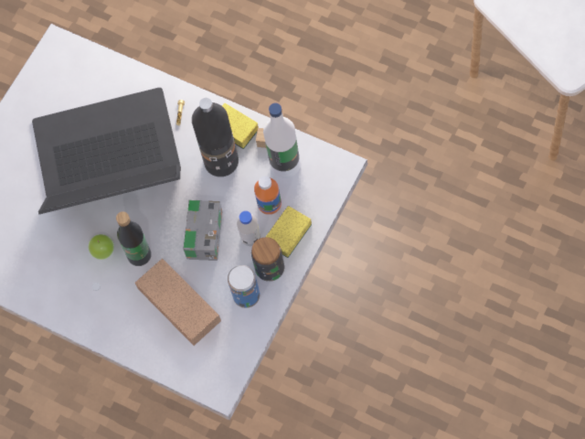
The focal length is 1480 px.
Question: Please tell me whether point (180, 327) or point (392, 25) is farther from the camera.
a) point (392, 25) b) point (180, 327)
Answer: a)

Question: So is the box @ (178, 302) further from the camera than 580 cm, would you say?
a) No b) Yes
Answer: a)

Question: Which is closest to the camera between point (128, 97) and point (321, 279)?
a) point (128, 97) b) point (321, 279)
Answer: a)

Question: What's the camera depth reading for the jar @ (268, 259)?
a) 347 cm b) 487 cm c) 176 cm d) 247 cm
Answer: a)

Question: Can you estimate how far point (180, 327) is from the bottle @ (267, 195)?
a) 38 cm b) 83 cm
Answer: a)

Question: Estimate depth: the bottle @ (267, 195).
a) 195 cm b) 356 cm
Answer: b)

